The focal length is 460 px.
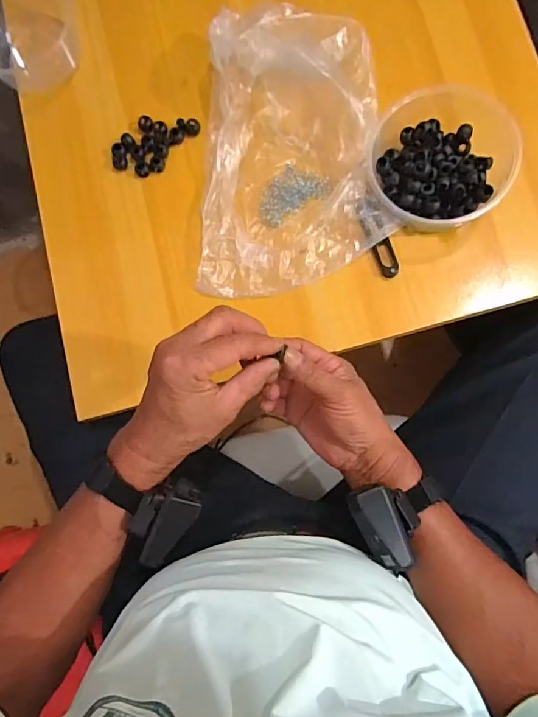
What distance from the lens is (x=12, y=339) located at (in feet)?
2.042

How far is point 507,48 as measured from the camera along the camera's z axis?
540 millimetres

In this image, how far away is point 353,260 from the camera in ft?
1.682

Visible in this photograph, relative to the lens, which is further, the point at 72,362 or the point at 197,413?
the point at 72,362

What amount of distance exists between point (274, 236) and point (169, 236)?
0.408 ft

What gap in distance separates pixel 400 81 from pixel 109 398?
489mm

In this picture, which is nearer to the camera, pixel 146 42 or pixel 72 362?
pixel 72 362

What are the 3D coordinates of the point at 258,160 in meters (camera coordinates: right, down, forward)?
(-0.012, -0.224, 0.558)

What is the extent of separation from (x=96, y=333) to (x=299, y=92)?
0.350 metres

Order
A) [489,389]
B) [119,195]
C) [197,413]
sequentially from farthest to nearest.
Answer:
[119,195]
[489,389]
[197,413]

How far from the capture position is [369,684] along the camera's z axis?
0.254 meters

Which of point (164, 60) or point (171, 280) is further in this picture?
point (164, 60)

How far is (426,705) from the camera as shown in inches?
10.37

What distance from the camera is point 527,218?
0.500 metres

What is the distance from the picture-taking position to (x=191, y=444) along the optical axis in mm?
363

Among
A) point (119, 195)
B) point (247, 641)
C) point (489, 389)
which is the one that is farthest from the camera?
point (119, 195)

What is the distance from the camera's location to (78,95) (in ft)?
2.026

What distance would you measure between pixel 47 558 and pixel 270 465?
299 mm

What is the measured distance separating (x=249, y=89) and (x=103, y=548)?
19.04 inches

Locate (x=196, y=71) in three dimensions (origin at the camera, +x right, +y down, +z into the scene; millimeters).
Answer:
(-86, -341, 595)

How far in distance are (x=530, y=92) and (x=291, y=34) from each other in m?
0.263

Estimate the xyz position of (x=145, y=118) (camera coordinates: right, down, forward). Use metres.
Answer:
(-0.145, -0.281, 0.582)

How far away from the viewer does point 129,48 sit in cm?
62.0
